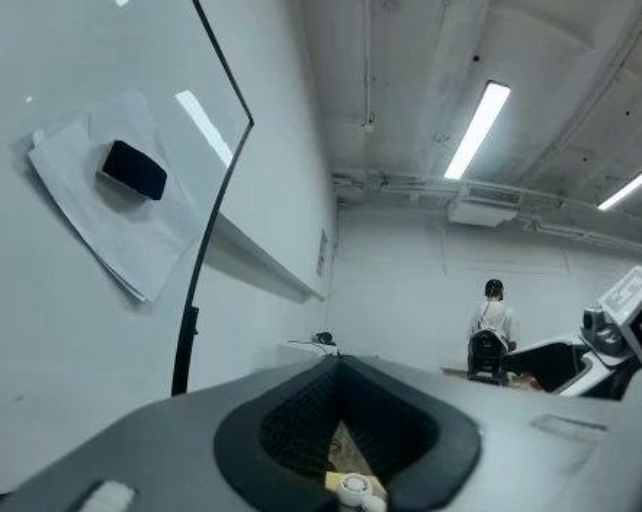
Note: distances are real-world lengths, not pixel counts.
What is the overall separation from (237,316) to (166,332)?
84.4cm

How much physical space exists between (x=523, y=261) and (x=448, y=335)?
6.277 feet

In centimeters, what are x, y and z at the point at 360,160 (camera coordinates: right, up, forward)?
(47.9, 119.5, 255.3)

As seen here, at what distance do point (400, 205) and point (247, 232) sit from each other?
305.6 cm

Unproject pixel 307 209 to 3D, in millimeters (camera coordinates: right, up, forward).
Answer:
(-124, 408, 1905)

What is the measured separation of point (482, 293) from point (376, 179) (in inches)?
93.49

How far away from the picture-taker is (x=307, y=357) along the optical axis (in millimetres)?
1303

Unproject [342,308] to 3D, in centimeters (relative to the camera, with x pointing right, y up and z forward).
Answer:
(29.6, -75.5, 308.9)

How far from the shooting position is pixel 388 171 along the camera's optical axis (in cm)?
250.8

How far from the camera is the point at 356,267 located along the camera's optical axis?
3.250 m

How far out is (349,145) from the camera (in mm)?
2359

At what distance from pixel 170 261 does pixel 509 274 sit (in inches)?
161.84

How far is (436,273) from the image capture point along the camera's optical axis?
3033 millimetres

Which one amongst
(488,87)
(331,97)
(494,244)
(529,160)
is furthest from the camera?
(494,244)

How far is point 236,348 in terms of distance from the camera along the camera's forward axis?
1.186m

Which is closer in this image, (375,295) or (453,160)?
(453,160)

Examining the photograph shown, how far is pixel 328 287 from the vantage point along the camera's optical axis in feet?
10.437

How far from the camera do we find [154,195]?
1.057 feet

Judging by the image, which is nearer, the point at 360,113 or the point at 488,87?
the point at 488,87

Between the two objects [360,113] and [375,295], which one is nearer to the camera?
[360,113]

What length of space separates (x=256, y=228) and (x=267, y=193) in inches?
8.53

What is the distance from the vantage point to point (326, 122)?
6.600ft

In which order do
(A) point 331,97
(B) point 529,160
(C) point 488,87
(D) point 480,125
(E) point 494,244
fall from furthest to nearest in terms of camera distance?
(E) point 494,244 > (B) point 529,160 > (A) point 331,97 > (D) point 480,125 > (C) point 488,87
